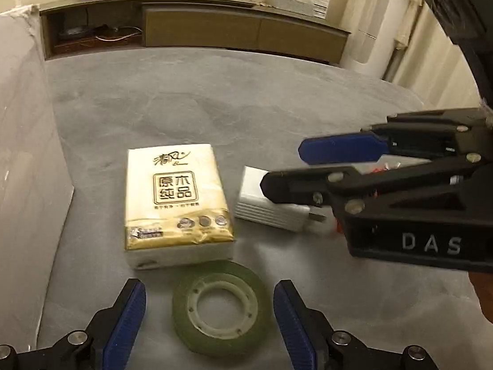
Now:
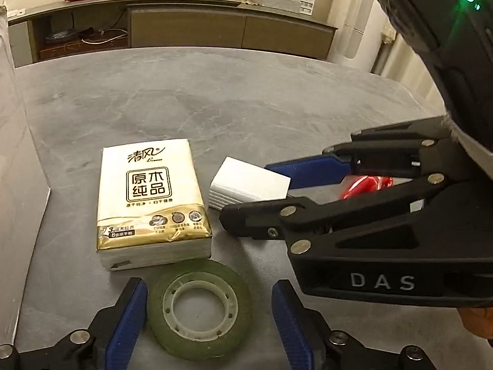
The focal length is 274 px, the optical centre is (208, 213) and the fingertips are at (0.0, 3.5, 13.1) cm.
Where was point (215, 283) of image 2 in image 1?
[235, 284]
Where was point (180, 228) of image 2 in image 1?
[206, 232]
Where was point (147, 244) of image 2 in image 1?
[174, 245]
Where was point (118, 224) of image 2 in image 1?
[146, 225]
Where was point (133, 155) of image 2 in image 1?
[159, 158]
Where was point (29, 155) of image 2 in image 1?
[56, 154]
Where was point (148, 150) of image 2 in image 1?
[174, 154]
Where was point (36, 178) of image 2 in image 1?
[61, 177]
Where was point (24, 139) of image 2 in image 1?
[53, 139]
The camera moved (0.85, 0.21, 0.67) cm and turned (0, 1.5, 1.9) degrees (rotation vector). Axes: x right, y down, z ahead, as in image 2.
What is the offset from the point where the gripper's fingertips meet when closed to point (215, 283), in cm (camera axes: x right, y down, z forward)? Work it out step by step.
Same point in image 1: (235, 284)
Lens distortion: too large to triangulate
Depth ~ 12.9 cm
Right of the camera = (x - centre x) * depth / focal length = (215 - 208) * 12.9 / 274 = 0.3 cm
Down from the camera = (y - centre y) * depth / focal length = (283 - 213) * 12.9 / 274 = 3.3 cm
Offset = (right, down, depth) - fingertips = (0.3, 3.3, 12.9) - (0.0, 3.5, 13.1) = (0.3, -0.2, -0.2) cm
Between the fingers? yes
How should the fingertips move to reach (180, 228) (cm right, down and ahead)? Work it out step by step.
Same point in image 1: (206, 232)
Lens distortion: small
With the camera's turn undone = (206, 232) rotated by (0, -1.5, -1.9) degrees = (199, 232)
Disparity in x = 199 - 180 = 19 px
Pixels from centre = 199 - 208 = -9 px
Depth = (focal length * move right - pixels from centre * move ahead) / disparity = (274 * 0.85 - (-9) * 0.67) / 19 = (232.9 - (-6.03)) / 19 = 238.93 / 19 = 12.6 cm
Right of the camera = (x - centre x) * depth / focal length = (180 - 208) * 12.6 / 274 = -1.3 cm
Down from the camera = (y - centre y) * depth / focal length = (228 - 213) * 12.6 / 274 = 0.7 cm
Offset = (right, down, depth) - fingertips = (-1.3, 0.7, 12.6) - (0.0, 3.5, 13.1) = (-1.3, -2.8, -0.5) cm
Between the fingers? no
